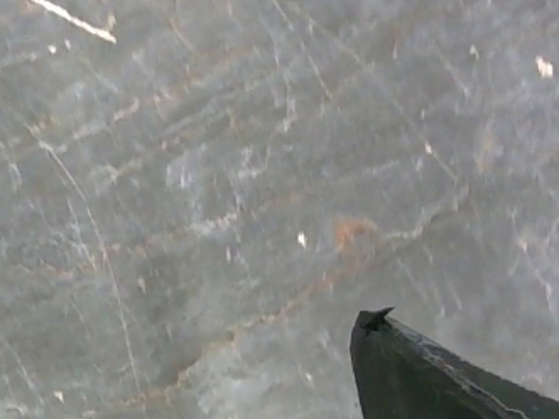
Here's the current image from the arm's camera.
Q1. Quick one: depth of the point at (293, 247)? I need it in inches.
A1. 12.7 inches

Q2. how far away is the point at (318, 188) from the point at (293, 247)
I need it in inches.
A2. 1.1 inches

Q3. How far from the camera would you say the point at (39, 54) is? I need it in inches.
A3. 12.4 inches

Q4. The point at (318, 188): more than 7.9 inches from the lens or not? Yes or no?
A4. yes

Q5. What's the camera's distance to the point at (98, 379)? I need it in inches.
A5. 11.5 inches

Q6. I need to know if the point at (149, 4) is closer than 20 inches to the camera. Yes or no?
A6. yes

Q7. From where this photo was taken, how far away is the point at (151, 80)? I need it in inches.
A7. 12.7 inches

Q8. Please give distance of the point at (98, 379) from the point at (149, 4). I need it in inches.
A8. 6.6 inches

